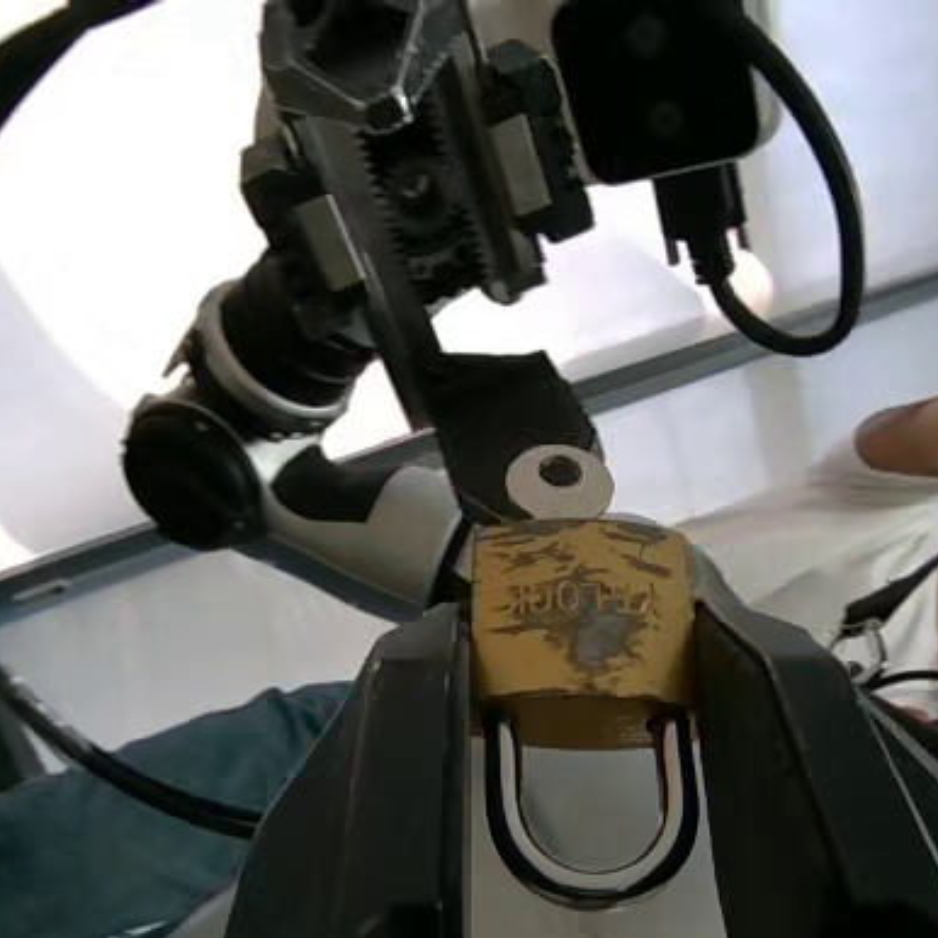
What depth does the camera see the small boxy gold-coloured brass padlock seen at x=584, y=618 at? About 100 mm.
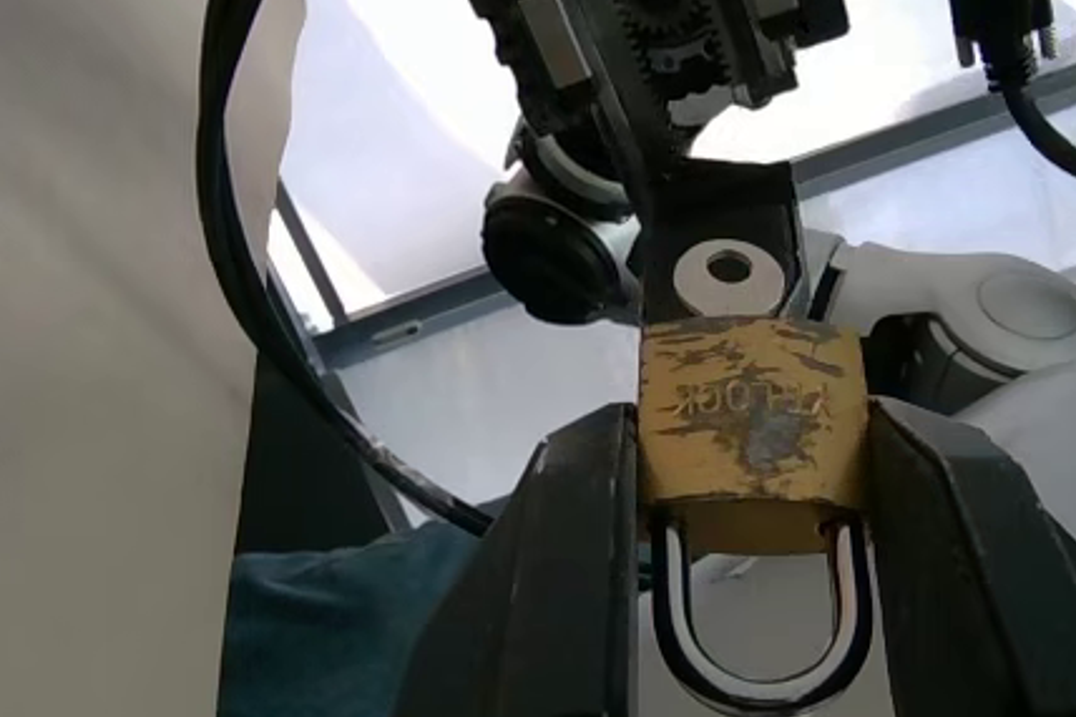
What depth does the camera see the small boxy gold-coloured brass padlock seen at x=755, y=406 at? About 96 mm.
